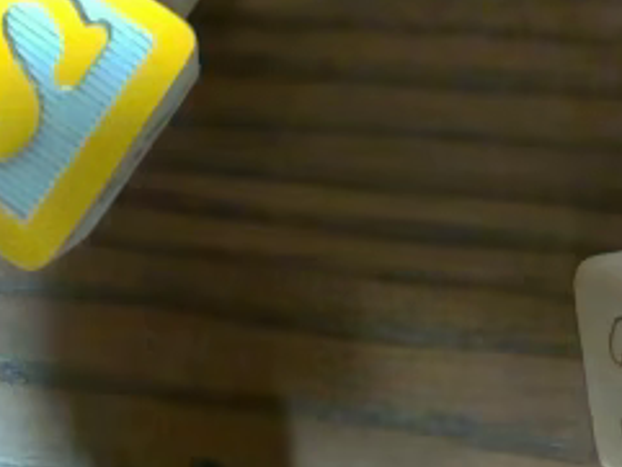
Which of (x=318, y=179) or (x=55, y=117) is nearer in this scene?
(x=55, y=117)

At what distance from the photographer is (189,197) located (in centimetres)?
11.2

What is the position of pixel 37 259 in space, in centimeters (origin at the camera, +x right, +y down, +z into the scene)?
(-2.7, 0.3, 8.1)

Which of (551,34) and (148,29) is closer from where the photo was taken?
(148,29)

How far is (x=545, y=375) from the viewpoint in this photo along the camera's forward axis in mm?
120

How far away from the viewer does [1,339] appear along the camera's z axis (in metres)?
0.11

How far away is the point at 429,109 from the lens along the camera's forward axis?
0.12 meters

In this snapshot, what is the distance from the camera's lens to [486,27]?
0.379 feet

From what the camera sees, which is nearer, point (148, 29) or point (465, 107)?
point (148, 29)

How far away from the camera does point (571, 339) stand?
0.12m

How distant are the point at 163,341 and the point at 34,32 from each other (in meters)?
0.05

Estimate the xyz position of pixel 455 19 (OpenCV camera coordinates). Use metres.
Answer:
(0.018, -0.028, 0.115)

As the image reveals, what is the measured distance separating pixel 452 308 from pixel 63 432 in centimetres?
5.6

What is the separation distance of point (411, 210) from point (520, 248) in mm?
15

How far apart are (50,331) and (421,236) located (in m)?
0.05

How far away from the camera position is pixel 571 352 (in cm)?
12.0

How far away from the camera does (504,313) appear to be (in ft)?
0.39

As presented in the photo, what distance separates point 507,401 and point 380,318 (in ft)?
0.07

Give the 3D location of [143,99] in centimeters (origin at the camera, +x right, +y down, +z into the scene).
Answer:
(-1.7, -1.3, 8.2)

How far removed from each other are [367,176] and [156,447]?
0.05 meters

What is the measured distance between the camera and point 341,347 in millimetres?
116
